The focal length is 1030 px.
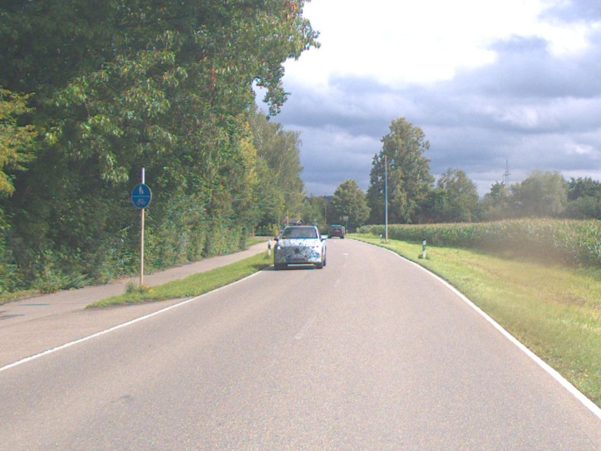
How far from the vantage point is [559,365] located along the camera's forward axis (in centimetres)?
1167

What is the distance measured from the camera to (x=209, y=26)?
35996 mm

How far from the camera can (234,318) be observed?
18077 mm

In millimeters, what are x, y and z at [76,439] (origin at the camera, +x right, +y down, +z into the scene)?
(-1636, 1498, 7769)

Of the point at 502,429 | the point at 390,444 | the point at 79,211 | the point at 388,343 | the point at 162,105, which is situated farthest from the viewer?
the point at 79,211

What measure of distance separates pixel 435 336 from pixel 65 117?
17.3 metres

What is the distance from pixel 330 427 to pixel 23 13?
22485 mm

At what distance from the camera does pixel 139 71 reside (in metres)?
28.6

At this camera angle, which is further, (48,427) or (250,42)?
(250,42)

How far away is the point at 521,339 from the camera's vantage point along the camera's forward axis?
14391mm

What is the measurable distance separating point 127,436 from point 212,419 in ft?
2.74

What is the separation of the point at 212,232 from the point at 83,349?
169ft

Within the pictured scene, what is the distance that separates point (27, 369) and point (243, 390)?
333 cm

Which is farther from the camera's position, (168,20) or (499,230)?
(499,230)

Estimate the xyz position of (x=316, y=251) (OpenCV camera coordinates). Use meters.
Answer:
(0.64, 0.98, 40.41)

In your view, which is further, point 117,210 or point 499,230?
point 499,230

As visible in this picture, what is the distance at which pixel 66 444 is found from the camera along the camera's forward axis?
770 centimetres

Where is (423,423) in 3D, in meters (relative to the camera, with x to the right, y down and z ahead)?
(0.98, 1.52, 8.21)

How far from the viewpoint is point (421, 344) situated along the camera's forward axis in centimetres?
1370

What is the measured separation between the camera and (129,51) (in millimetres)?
30576

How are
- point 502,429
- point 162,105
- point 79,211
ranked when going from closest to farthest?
point 502,429, point 162,105, point 79,211

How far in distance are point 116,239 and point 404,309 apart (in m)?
18.6

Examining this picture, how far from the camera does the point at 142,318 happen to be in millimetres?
19027
